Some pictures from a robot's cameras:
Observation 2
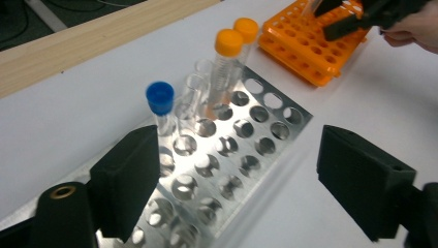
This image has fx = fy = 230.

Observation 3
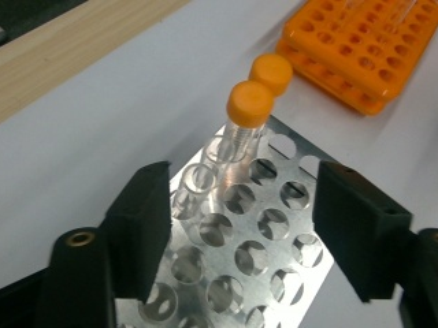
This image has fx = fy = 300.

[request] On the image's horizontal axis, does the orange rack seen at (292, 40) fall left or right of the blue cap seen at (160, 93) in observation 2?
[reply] right
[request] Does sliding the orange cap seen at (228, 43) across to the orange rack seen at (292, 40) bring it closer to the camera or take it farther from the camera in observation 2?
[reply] farther
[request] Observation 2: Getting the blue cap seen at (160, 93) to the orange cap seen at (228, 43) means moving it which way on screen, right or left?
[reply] right
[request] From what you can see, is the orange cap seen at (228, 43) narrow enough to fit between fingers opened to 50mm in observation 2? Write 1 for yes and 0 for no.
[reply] 1
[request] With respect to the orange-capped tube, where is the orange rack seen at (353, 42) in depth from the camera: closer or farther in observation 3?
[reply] farther
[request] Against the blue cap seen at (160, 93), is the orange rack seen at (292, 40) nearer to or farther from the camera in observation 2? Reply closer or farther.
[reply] farther
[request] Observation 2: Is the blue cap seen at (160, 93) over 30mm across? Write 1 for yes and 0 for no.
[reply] 0
